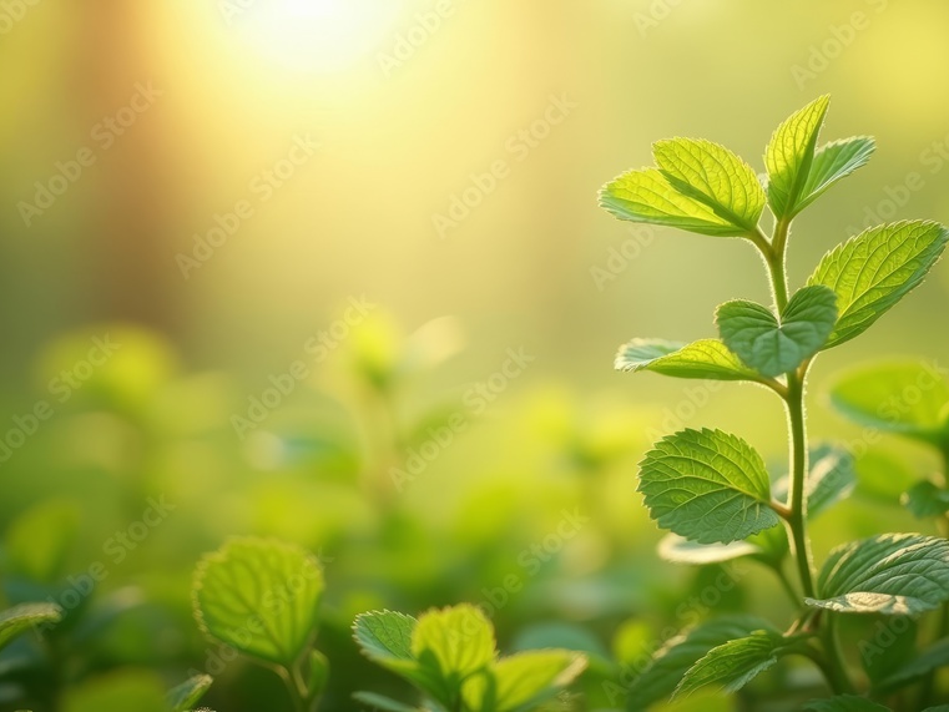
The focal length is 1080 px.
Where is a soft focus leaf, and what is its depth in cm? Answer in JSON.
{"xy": [260, 597], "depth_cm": 26.8}
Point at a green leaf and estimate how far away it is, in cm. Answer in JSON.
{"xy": [888, 575], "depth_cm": 23.9}
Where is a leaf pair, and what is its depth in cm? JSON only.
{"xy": [807, 311], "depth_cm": 23.4}
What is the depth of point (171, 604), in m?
0.370
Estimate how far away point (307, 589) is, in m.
0.269
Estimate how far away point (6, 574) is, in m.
0.343
